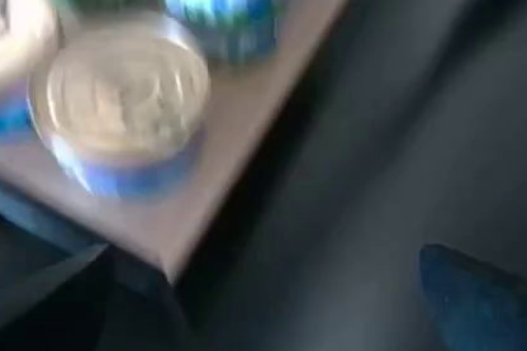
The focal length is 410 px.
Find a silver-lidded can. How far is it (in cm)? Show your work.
Position in the image: (119, 90)
Opposite edges: (59, 161), (200, 53)
Apparent size = √((200 - 59)² + (161 - 53)²) = 178 px
Physical size ≈ 9.3 cm
Depth = focal length · physical size / apparent size = 410 · 9.3 / 178 = 21.4 cm
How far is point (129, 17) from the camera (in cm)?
26.9
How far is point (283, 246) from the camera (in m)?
0.374
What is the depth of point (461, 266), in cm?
8.9
